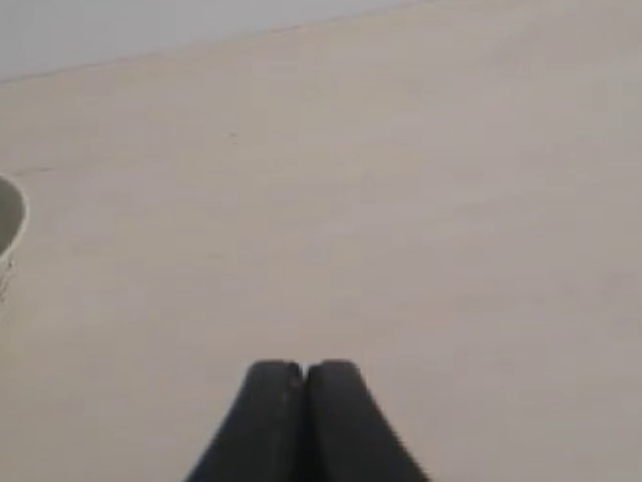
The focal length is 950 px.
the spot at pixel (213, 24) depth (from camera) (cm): 68.2
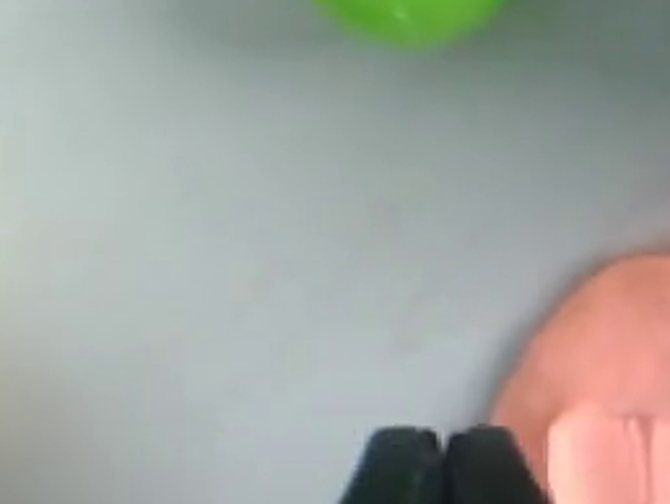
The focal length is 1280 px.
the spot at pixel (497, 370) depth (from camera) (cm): 18.5
